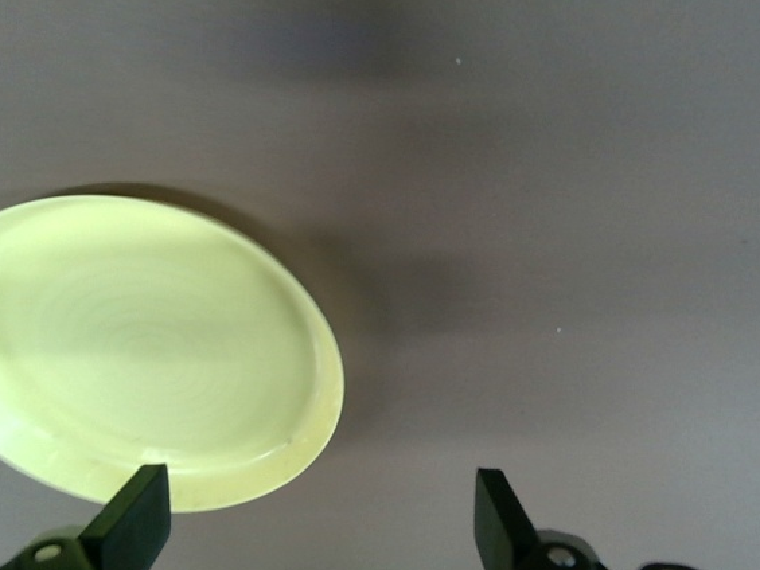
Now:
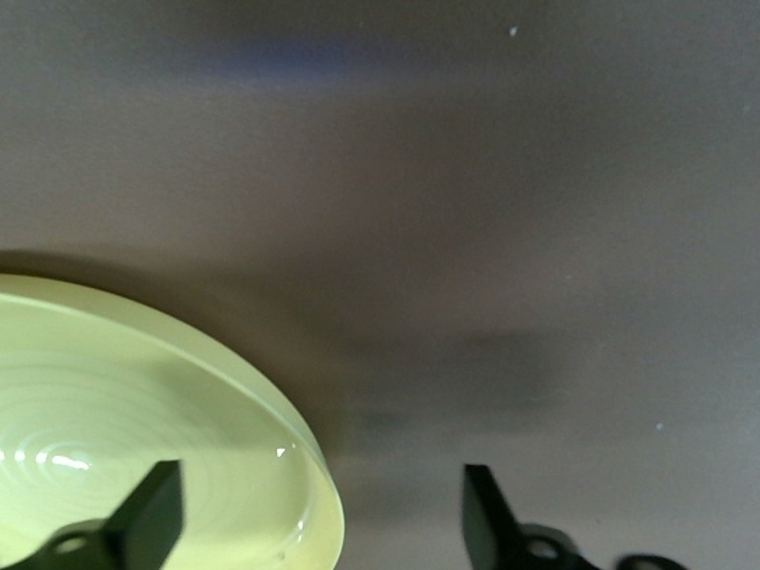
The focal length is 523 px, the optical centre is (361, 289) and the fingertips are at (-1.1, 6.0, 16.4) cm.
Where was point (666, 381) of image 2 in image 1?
[561, 293]
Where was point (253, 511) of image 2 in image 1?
[273, 396]
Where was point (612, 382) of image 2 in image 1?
[525, 293]
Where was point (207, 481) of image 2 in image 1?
[241, 372]
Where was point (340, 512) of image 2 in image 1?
[339, 402]
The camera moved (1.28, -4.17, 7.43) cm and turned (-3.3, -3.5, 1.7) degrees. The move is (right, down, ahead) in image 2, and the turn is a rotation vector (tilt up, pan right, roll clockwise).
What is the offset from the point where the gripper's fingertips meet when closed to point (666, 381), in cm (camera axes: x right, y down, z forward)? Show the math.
In image 1: (561, 293)
Lens distortion: small
Corrected for the turn = (561, 293) rotated by (3.3, 3.5, -1.7) degrees = (598, 256)
Shift in y = 256 - 381 = -125 px
Pixels from centre = 256 - 289 = -33 px
Depth = (focal length * move down - pixels from centre * move ahead) / shift = (523 * (-4.17) - (-33) * 7.43) / (-125) = (-2180.91 - (-245.19)) / (-125) = -1935.72 / (-125) = 15.5 cm
Right of the camera: about 9.2 cm
Down from the camera: about 2.7 cm
Offset = (right, down, depth) - fingertips = (9.2, 2.7, 15.5) - (-1.1, 6.0, 16.4) = (10.3, -3.3, -0.9) cm
Would the fingertips close on that exact spot? no
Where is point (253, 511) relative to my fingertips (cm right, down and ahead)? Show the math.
In image 1: (273, 396)
Lens distortion: small
Corrected for the turn = (273, 396) rotated by (3.3, 3.5, -1.7) degrees = (309, 366)
Shift in y = 366 - 511 = -145 px
Pixels from centre = 366 - 289 = 77 px
Depth = (focal length * move down - pixels from centre * move ahead) / shift = (523 * (-4.17) - 77 * 7.43) / (-145) = (-2180.91 - 572.11) / (-145) = -2753.02 / (-145) = 19.0 cm
Right of the camera = (x - centre x) * depth / focal length = (253 - 361) * 19.0 / 523 = -3.9 cm
Down from the camera = (y - centre y) * depth / focal length = (511 - 289) * 19.0 / 523 = 8.1 cm
Offset = (right, down, depth) - fingertips = (-3.9, 8.1, 19.0) - (-1.1, 6.0, 16.4) = (-2.8, 2.1, 2.6) cm
Would the fingertips close on that exact spot? no
